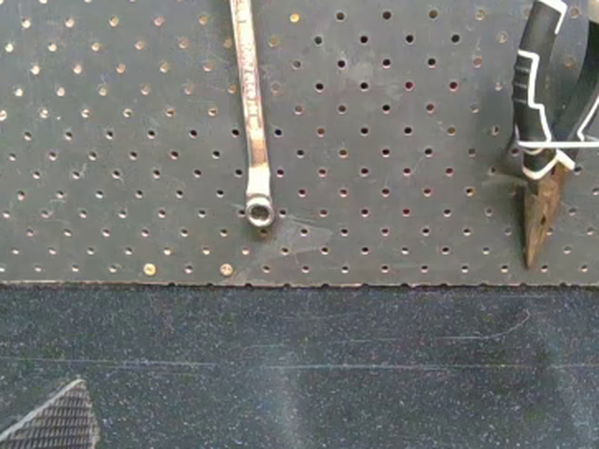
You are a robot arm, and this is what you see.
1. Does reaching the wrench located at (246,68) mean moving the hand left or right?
left
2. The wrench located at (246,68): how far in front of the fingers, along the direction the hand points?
236 millimetres
